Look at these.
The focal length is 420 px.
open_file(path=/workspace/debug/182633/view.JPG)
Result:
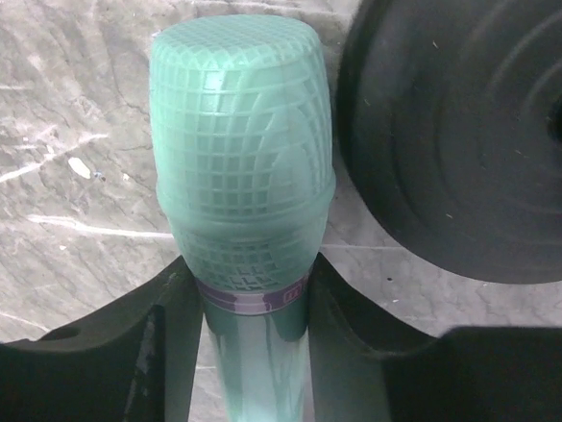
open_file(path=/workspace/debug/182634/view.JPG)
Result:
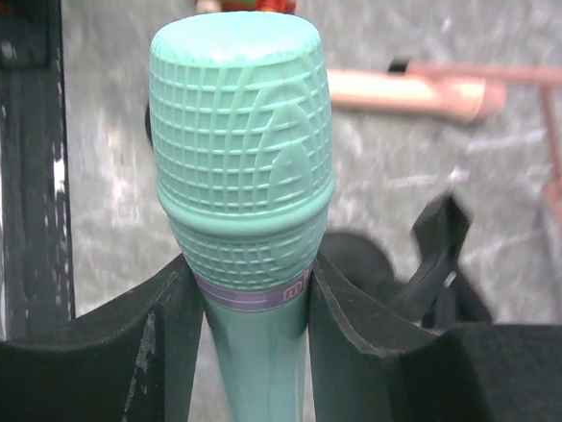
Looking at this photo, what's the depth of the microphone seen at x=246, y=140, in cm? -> roughly 8.2 cm
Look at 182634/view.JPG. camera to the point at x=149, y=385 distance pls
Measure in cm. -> roughly 7.7 cm
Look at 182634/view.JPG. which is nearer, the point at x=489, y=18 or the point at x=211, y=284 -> the point at x=211, y=284
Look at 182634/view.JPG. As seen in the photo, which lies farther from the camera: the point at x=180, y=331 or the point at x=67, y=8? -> the point at x=67, y=8
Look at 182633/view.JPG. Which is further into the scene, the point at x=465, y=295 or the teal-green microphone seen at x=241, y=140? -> the point at x=465, y=295
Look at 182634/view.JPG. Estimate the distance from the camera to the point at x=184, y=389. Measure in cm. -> roughly 10.9 cm
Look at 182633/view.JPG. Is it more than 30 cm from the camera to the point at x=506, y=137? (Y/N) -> N
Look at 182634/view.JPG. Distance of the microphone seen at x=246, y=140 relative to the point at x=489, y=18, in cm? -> roughly 52.7 cm
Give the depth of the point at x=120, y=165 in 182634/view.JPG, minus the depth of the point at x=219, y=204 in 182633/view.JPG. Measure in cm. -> 33.2 cm
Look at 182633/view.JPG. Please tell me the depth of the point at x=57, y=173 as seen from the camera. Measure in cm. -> roughly 13.8 cm
